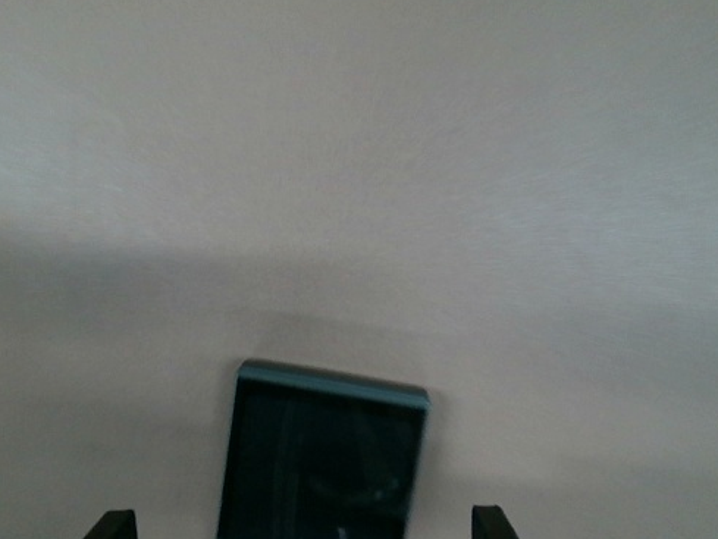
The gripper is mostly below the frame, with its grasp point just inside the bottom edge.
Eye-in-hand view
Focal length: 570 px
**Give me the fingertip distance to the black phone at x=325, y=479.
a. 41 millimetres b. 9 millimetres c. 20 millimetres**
a.

